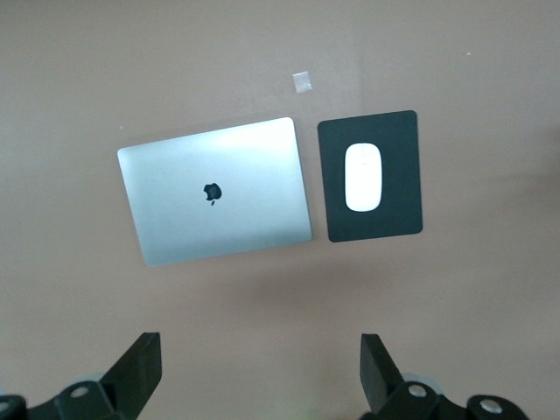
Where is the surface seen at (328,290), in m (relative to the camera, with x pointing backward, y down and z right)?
(-0.608, 0.138, 0.082)

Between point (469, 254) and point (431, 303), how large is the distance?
0.355 feet

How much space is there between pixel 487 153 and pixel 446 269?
0.681ft

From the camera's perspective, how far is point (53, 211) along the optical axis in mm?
604

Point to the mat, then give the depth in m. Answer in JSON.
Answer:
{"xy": [394, 141], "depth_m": 0.557}

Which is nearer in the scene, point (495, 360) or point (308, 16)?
point (308, 16)

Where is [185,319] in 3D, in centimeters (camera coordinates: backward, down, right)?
(-63.0, 19.7, -18.0)

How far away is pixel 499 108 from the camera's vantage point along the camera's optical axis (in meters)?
0.542

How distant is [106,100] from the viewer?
1.857 feet

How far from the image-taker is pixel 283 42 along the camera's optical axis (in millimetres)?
538

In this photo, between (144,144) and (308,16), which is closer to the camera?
(308,16)

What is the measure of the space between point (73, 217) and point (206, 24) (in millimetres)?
406

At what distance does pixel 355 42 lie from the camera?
21.01 inches

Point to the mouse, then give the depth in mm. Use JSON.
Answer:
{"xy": [364, 178], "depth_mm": 569}

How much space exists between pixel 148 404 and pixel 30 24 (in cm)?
71.2

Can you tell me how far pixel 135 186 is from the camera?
57.8 cm

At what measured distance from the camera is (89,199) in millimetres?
598

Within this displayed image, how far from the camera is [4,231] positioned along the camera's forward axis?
24.23 inches

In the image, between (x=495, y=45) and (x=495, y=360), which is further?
(x=495, y=360)
